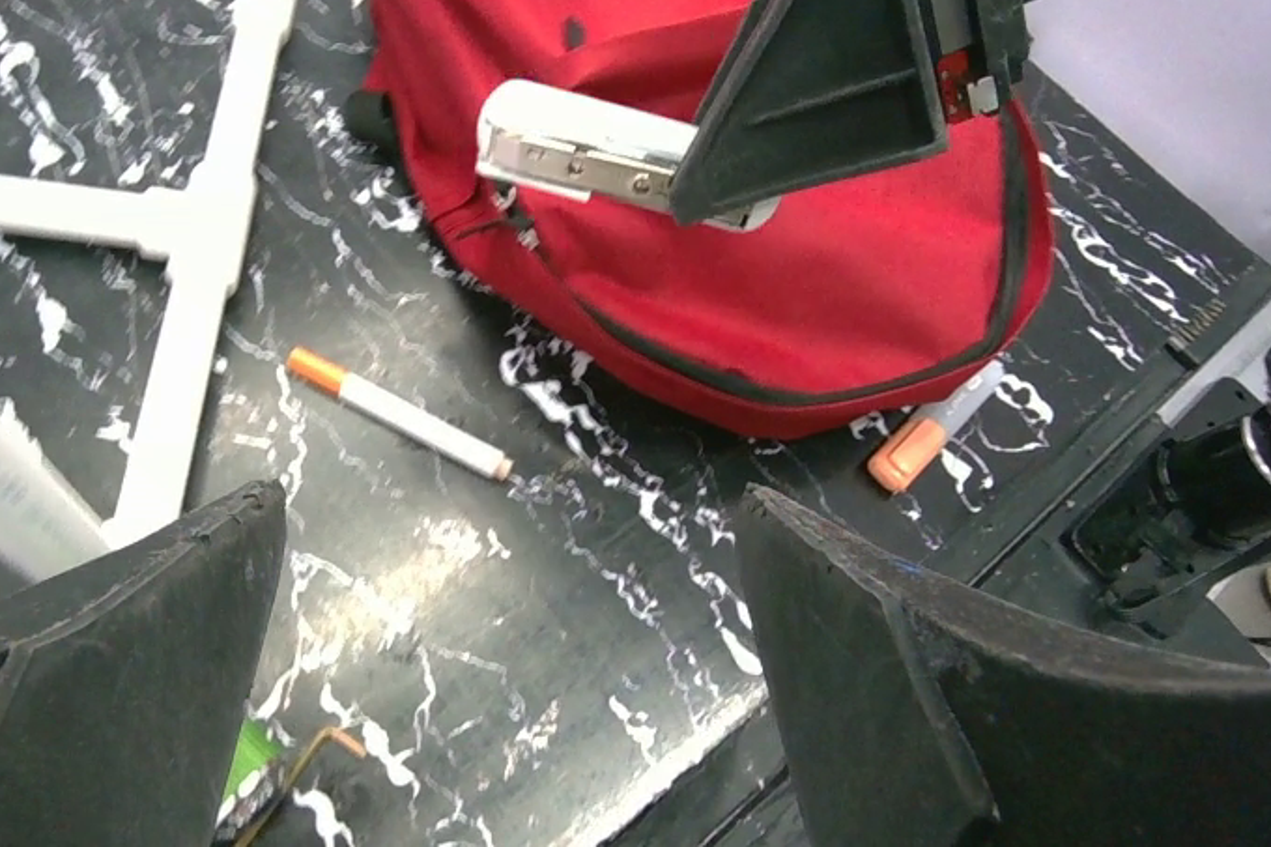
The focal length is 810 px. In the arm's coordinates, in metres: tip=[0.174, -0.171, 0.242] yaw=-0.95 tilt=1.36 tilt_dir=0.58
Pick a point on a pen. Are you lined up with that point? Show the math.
Pen: pixel (399, 416)
Where the gripper would land, going straight down: (413, 688)
Gap right in the picture: about -0.016 m
Gap up in the picture: about 0.127 m
Picture right, in the arm's axes = (cos(yaw), sin(yaw)) = (cos(-0.95), sin(-0.95)) = (0.582, -0.813)
Picture up, in the arm's axes = (-sin(yaw), cos(yaw)) = (0.813, 0.582)
Move = gap right * picture right + gap up * picture up = -0.016 * (0.582, -0.813) + 0.127 * (0.813, 0.582) = (0.094, 0.087) m
New position = tip + move = (0.174, -0.171) + (0.094, 0.087) = (0.268, -0.084) m
Length of the move = sqrt(0.094^2 + 0.087^2) = 0.128 m
Lined up (within 0.02 m)? 0.128 >= 0.02, so no
